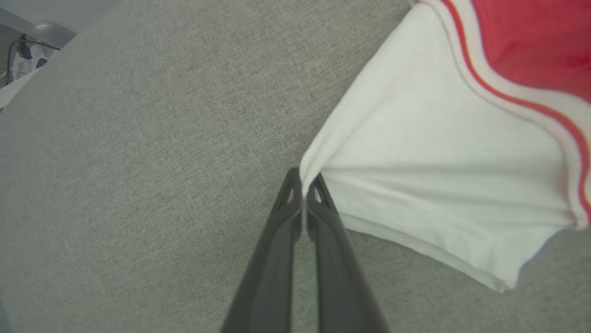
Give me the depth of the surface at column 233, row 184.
5.3 inches
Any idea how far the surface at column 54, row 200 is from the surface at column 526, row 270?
12.3 inches
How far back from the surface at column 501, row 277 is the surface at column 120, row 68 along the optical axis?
2.1 inches
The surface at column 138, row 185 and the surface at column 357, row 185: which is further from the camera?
the surface at column 138, row 185
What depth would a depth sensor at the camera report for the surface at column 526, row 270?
4.3 inches
